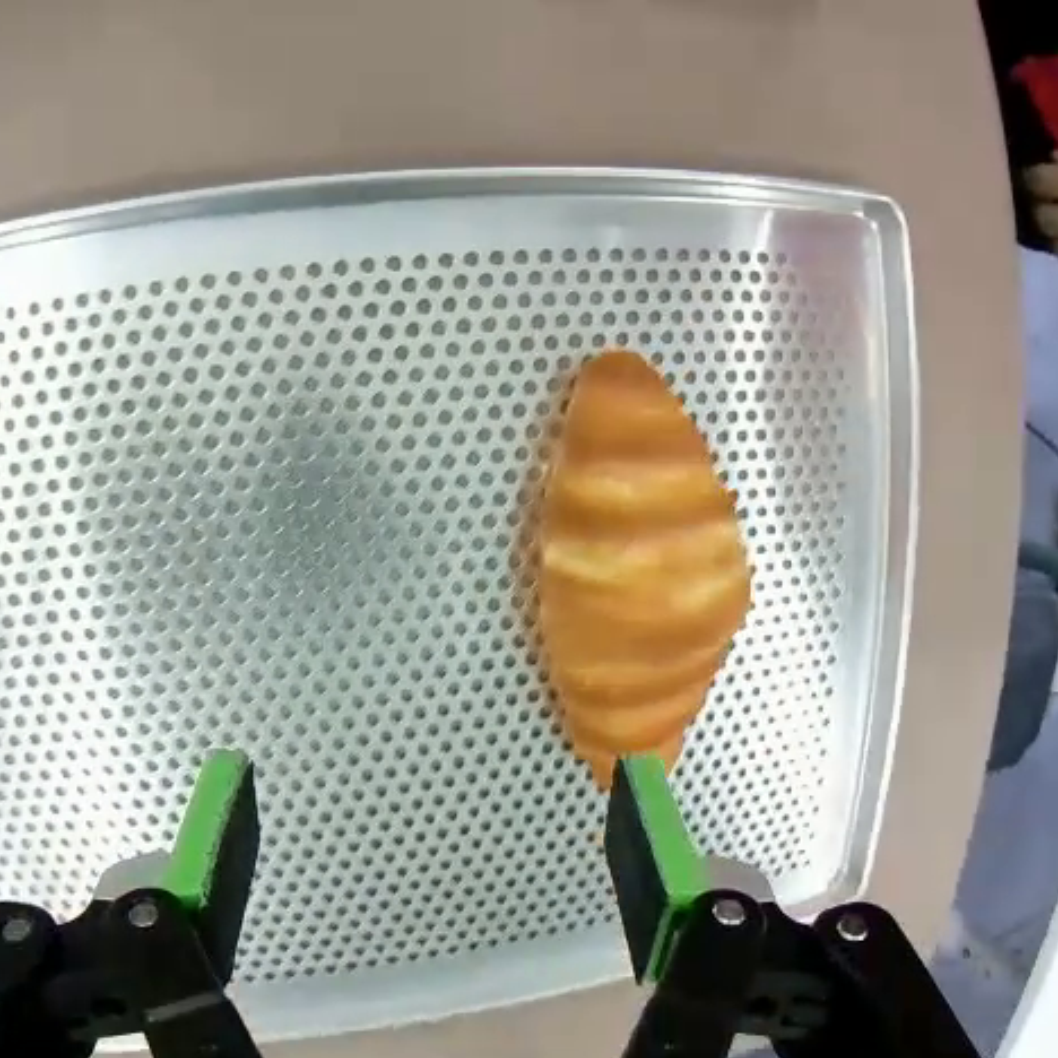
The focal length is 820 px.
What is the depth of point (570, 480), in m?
0.24
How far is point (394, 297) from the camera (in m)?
0.24
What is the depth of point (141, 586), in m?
0.25
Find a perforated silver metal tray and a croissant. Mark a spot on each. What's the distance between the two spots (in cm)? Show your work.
Perforated silver metal tray: pixel (161, 480), depth: about 24.3 cm
Croissant: pixel (643, 554), depth: about 22.9 cm
Difference in the image plane: about 14.6 cm
Depth difference = 24.3 - 22.9 = 1.4 cm
Distance = sqrt(difference in the image plane^2 + depth difference^2) = sqrt(14.6^2 + 1.4^2) = 14.7 cm
